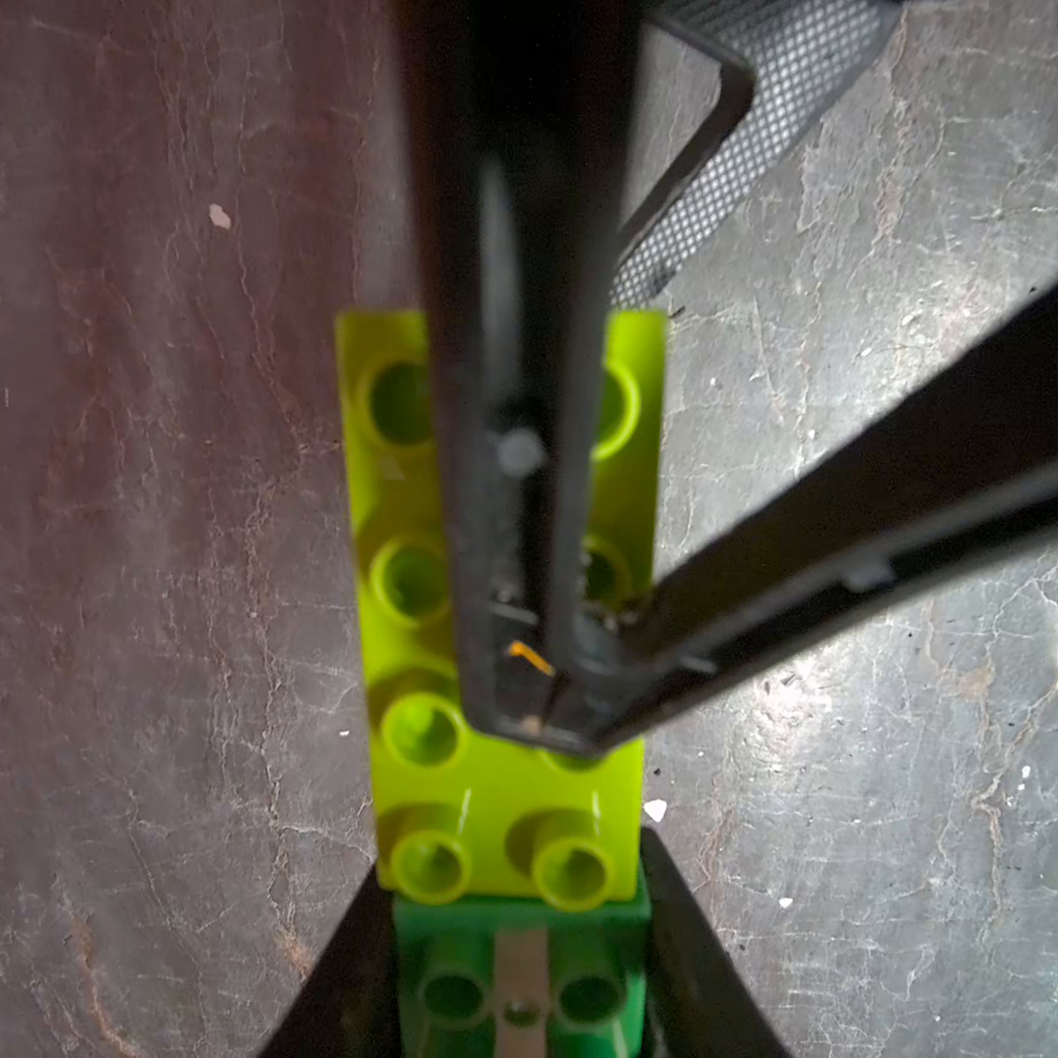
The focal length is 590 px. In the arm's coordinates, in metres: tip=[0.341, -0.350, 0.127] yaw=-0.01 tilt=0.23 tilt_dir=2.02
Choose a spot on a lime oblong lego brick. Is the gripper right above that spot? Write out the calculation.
Lime oblong lego brick: pixel (500, 817)
Where the gripper would land: (520, 861)
Gap right in the image: about 0.001 m
Gap up in the image: about 0.026 m
Image right, in the arm's axes = (cos(yaw), sin(yaw)) = (cos(-0.01), sin(-0.01)) = (1.000, -0.010)
Image up, in the arm's axes = (-sin(yaw), cos(yaw)) = (0.010, 1.000)
Move = gap right * image right + gap up * image up = 0.001 * (1.000, -0.010) + 0.026 * (0.010, 1.000) = (0.001, 0.026) m
Goal = tip + move = (0.341, -0.350) + (0.001, 0.026) = (0.342, -0.324) m
Length of the move = sqrt(0.001^2 + 0.026^2) = 0.026 m
Lined up (within 0.02 m)? 0.026 >= 0.02, so no
